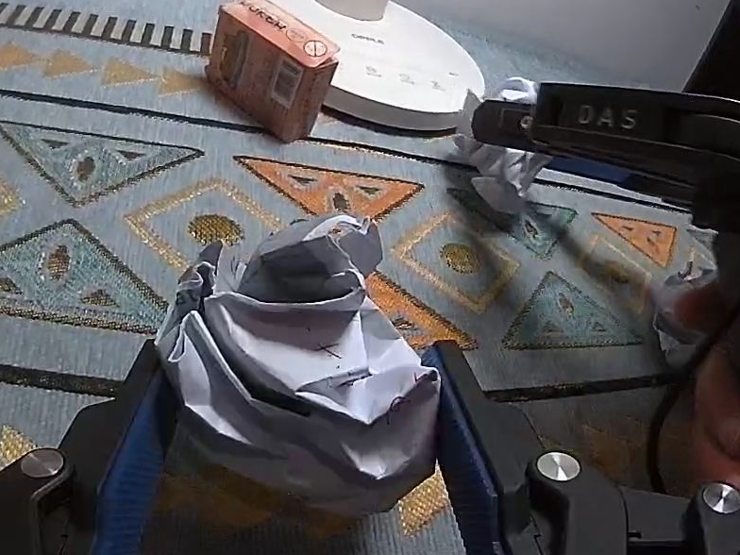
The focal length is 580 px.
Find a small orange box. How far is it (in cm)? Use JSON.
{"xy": [268, 60], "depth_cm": 23.4}
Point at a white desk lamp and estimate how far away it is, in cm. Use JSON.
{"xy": [405, 74], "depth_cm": 29.9}
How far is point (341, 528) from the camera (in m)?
0.13
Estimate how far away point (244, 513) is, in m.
0.13
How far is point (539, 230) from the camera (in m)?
0.26
